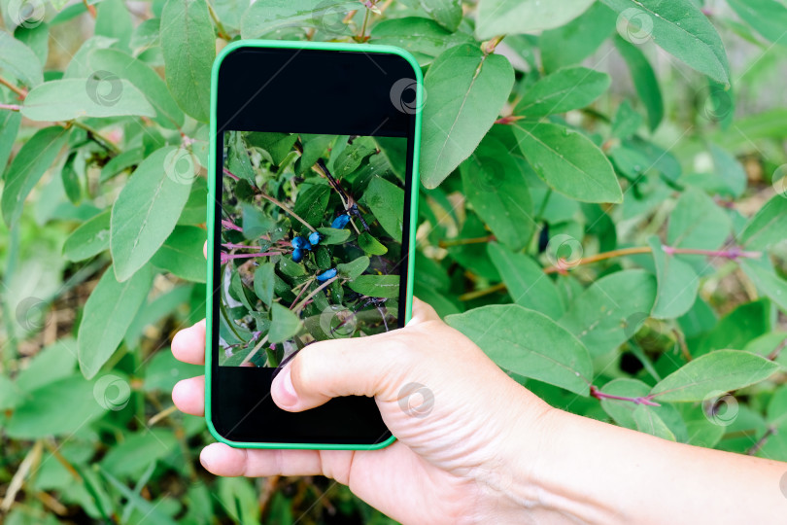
Q1. How wide does the green phone case measure? A rough figure will do. Write numbers in words.
A1. Seventy-five millimetres.

Q2. Counting whichever dimension is longest, which is bigger, the green leaf @ (460,107) or the smartphone?
A2. The smartphone.

Q3. What's the distance between the green phone case @ (211,215) and the green leaf @ (460,107)? A rough figure will do. Write numbers in words.
A3. One hundred six millimetres.

Q4. To pick up the green leaf @ (460,107), how wide is it across? A rough figure will do. Write numbers in words.
A4. Twenty-six millimetres.

Q5. How wide does the hand have to open to take the smartphone? A rough figure will do. Write numbers in words.
A5. Seventy-eight millimetres.

Q6. Where along the depth axis is the green phone case, counting from the camera? A rough figure will do. Write numbers in words.
A6. Three hundred eighteen millimetres.

